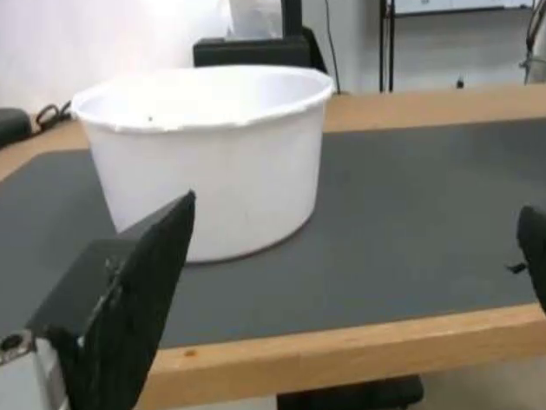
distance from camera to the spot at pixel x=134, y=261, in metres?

0.098 metres

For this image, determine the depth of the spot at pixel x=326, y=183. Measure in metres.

0.477 metres

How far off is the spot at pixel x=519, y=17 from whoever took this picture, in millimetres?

2907 millimetres

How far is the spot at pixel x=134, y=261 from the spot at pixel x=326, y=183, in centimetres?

39.1 centimetres

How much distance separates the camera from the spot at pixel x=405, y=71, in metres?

3.016 metres

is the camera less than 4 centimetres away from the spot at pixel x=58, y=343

No

